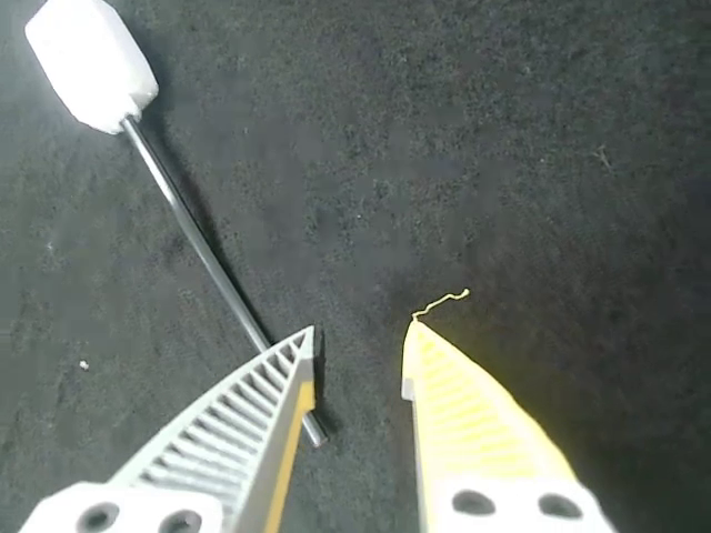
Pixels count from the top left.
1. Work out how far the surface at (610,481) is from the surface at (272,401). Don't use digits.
eight centimetres
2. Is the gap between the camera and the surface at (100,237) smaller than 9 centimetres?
no
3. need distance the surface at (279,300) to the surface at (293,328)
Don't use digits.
one centimetre
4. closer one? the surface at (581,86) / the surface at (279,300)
the surface at (581,86)
